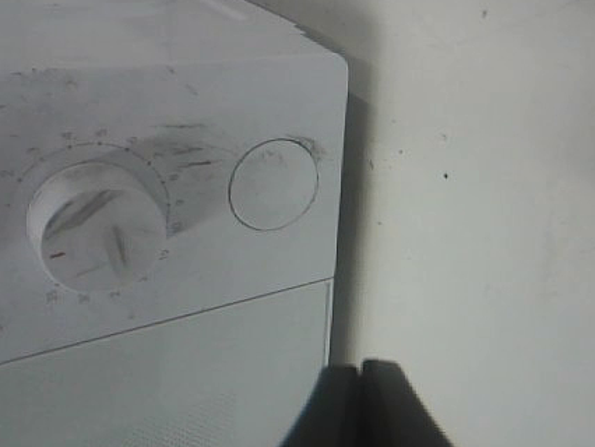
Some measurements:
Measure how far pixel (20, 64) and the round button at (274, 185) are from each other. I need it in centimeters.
8.9 cm.
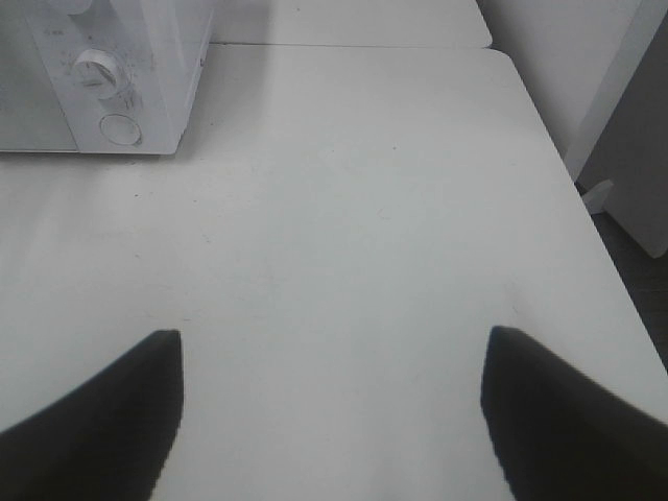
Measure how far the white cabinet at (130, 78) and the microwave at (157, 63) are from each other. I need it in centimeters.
2.7 cm.
